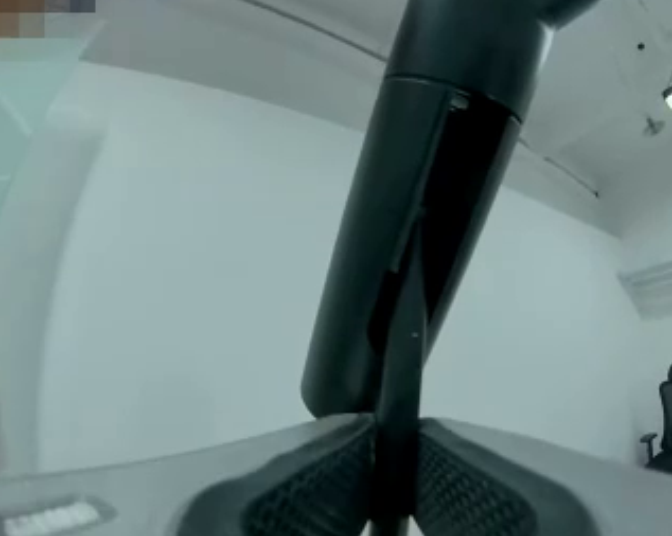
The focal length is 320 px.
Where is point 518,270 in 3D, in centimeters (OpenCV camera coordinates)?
(116.8, 1.7, 185.0)

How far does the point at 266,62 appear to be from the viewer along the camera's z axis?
1798 mm

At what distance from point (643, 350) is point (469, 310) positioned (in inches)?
100.95

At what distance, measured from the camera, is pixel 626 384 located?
2.043m

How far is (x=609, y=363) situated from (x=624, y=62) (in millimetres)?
2496

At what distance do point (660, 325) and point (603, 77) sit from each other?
2555 mm

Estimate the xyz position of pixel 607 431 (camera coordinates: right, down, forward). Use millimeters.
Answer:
(2050, 1304, 1790)

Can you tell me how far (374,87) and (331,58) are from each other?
364 mm

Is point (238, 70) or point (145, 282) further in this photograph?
point (238, 70)

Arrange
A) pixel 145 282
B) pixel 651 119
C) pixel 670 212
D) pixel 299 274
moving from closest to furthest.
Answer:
pixel 145 282 < pixel 299 274 < pixel 651 119 < pixel 670 212

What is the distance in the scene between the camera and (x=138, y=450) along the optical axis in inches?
36.41

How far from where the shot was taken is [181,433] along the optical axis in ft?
3.256

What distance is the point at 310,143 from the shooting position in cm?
155.8

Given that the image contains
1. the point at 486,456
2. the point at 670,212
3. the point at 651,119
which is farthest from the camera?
the point at 670,212

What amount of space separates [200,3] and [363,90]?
127.4 cm

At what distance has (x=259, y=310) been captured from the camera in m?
1.216

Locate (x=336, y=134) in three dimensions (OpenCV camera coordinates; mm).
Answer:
(-12, -712, 1640)

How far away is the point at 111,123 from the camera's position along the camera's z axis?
1206 mm

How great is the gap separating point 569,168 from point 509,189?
155.0cm

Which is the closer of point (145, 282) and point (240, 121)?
point (145, 282)

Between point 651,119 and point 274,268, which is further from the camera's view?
point 651,119

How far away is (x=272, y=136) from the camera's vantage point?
1.485 m

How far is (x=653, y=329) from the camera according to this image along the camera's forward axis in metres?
2.342
